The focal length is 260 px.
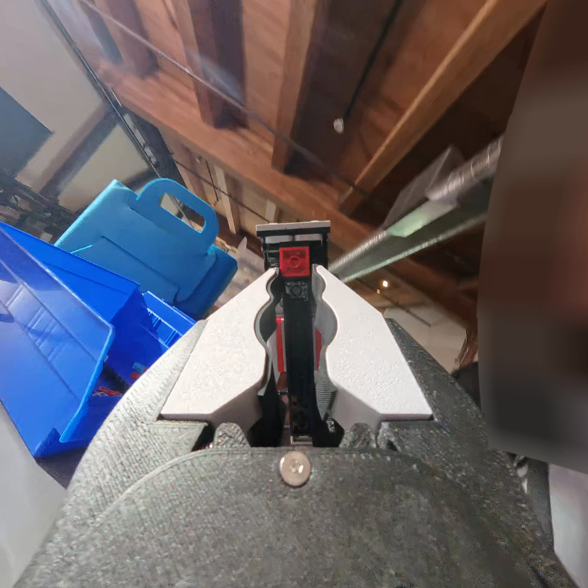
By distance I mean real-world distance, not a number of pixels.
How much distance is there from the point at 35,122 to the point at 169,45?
200.2 centimetres

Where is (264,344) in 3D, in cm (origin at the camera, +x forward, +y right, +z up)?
(9.1, -1.1, -1.8)

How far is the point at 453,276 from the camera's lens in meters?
4.297

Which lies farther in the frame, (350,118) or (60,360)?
(350,118)

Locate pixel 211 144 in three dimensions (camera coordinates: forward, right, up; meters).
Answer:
(3.933, -1.277, 2.289)

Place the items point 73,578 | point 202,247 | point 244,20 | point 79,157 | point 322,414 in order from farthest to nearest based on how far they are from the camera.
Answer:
point 79,157, point 244,20, point 202,247, point 322,414, point 73,578

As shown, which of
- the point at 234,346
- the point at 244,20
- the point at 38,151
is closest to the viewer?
the point at 234,346

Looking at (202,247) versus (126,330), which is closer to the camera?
(126,330)

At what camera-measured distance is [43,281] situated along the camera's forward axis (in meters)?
0.221

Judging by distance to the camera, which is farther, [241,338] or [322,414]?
[322,414]

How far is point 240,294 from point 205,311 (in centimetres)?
54.1

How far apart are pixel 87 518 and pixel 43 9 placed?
17.122 ft

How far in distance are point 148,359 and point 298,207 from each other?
3.931 m

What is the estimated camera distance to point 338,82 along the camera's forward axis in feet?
8.567

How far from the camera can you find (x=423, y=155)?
2.829 meters

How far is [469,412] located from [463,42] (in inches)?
99.41

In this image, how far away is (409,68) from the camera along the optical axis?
219.8 centimetres

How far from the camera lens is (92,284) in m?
0.407

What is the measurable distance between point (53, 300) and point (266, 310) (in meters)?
0.217

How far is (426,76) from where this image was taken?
2189 mm

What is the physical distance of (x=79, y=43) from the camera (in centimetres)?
340.8

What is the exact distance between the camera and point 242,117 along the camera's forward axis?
3.883 m

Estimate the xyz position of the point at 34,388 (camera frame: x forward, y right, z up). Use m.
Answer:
(0.190, -0.194, -0.071)
